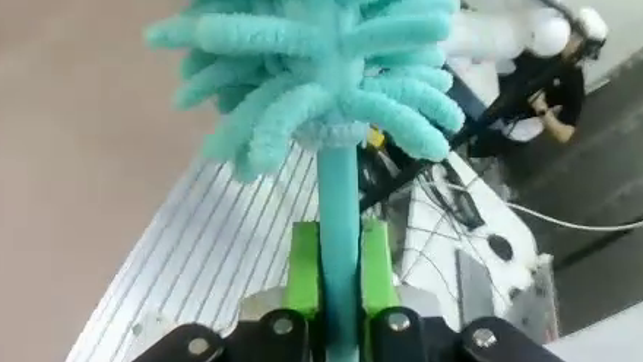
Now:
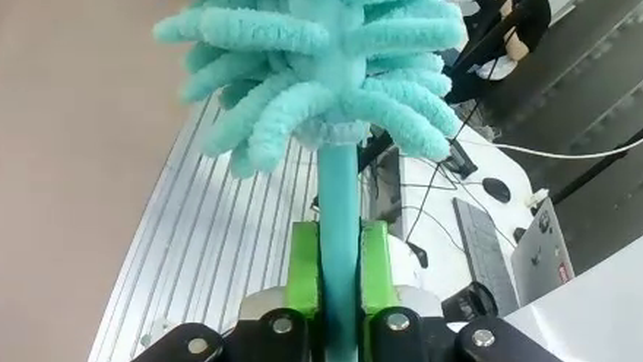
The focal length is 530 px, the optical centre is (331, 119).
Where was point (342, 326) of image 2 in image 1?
moved
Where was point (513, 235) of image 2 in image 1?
[508, 294]
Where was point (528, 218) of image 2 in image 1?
[526, 279]
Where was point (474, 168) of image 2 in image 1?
[481, 222]
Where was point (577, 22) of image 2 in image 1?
[610, 96]
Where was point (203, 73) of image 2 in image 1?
moved
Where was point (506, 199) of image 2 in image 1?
[508, 257]
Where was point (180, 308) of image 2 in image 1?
[176, 306]
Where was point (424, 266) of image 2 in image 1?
hidden
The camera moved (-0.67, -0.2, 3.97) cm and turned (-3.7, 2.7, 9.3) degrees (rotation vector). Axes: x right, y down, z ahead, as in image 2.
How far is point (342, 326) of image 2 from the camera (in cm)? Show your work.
In image 1: it moved, so can't triangulate
Depth by eye ≈ 12.7 cm
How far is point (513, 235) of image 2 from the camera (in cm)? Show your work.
In image 1: (508, 294)
Lens distortion: too large to triangulate
Depth by eye ≈ 135.3 cm
